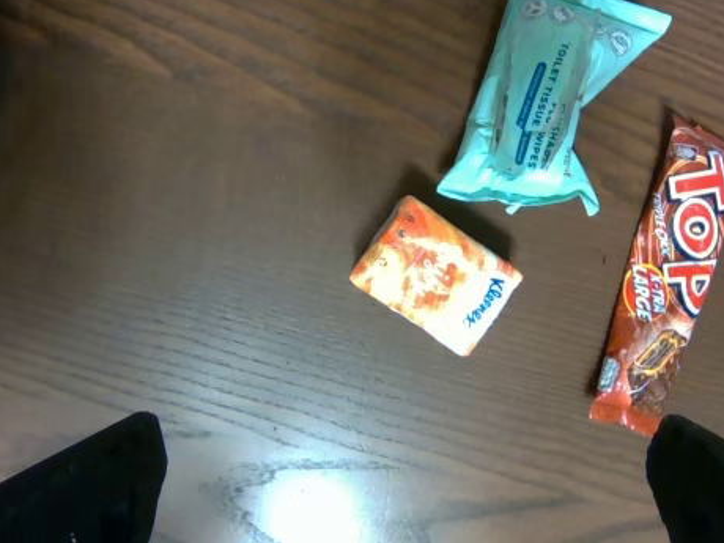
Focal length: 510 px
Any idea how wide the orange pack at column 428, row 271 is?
About 50 mm.
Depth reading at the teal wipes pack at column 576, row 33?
It's about 240 mm away.
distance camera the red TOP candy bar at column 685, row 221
283 mm or so.
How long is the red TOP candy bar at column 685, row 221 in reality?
Around 174 mm long.
